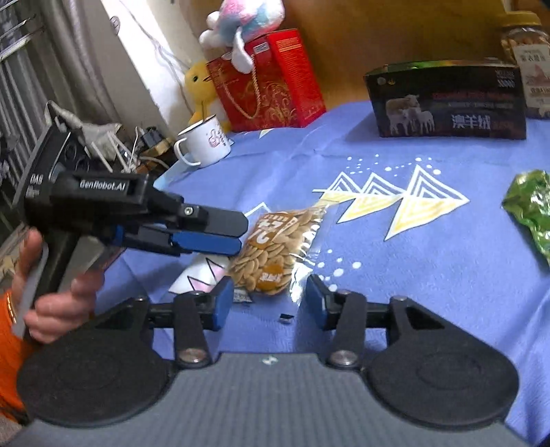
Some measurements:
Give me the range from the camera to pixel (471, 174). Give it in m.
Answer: 0.172 m.
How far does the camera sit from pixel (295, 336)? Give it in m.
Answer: About 0.146 m.
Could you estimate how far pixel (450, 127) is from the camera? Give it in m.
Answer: 0.231 m.
